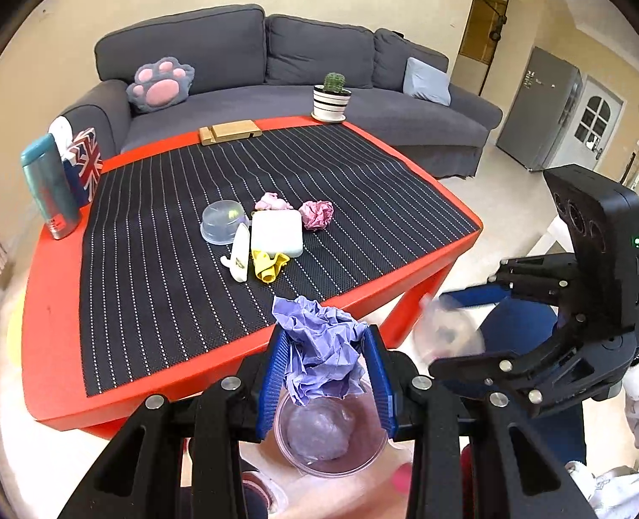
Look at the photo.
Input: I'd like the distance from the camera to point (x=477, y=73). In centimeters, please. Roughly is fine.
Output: 232 centimetres
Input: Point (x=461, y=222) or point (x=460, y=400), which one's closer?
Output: Point (x=460, y=400)
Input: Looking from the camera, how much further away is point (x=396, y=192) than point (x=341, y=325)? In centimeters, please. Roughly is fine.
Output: 29 centimetres
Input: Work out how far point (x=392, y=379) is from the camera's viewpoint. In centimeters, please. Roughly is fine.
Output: 8 centimetres
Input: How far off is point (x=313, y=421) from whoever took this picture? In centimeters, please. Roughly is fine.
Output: 52 centimetres
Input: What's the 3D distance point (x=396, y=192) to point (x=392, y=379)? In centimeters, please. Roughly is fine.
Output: 38 centimetres
